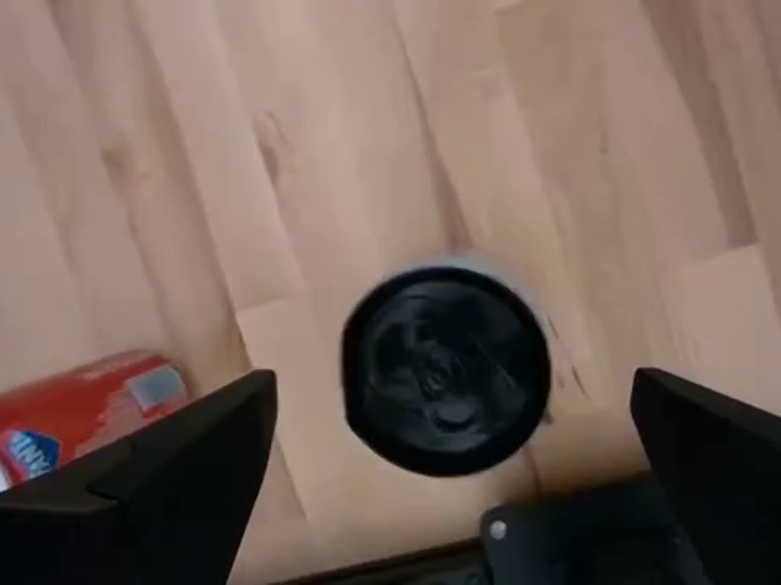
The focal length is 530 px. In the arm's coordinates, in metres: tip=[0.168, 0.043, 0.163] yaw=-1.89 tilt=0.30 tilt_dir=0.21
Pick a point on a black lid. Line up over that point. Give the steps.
Black lid: pixel (445, 357)
Where the gripper would land: (468, 363)
Gap right in the picture ~ -0.006 m
Gap up in the picture ~ 0.001 m
Picture right, in the arm's axes = (cos(yaw), sin(yaw)) = (cos(-1.89), sin(-1.89)) = (-0.314, -0.949)
Picture up, in the arm's axes = (-sin(yaw), cos(yaw)) = (0.949, -0.314)
Move = gap right * picture right + gap up * picture up = -0.006 * (-0.314, -0.949) + 0.001 * (0.949, -0.314) = (0.003, 0.005) m
Target = tip + move = (0.168, 0.043) + (0.003, 0.005) = (0.171, 0.048) m
Distance to move = sqrt(0.003**2 + 0.005**2) = 0.006 m
Lined up to begin with (within 0.02 m)? 0.006 < 0.02, so yes
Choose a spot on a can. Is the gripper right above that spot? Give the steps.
Can: pixel (53, 419)
Where the gripper would land: (468, 363)
Gap right in the picture ~ -0.175 m
Gap up in the picture ~ -0.045 m
Picture right, in the arm's axes = (cos(yaw), sin(yaw)) = (cos(-1.89), sin(-1.89)) = (-0.314, -0.949)
Picture up, in the arm's axes = (-sin(yaw), cos(yaw)) = (0.949, -0.314)
Move = gap right * picture right + gap up * picture up = -0.175 * (-0.314, -0.949) + (-0.045) * (0.949, -0.314) = (0.012, 0.180) m
Target = tip + move = (0.168, 0.043) + (0.012, 0.180) = (0.180, 0.223) m
Distance to move = sqrt(0.012**2 + 0.180**2) = 0.180 m
Lined up (within 0.02 m)? 0.180 >= 0.02, so no
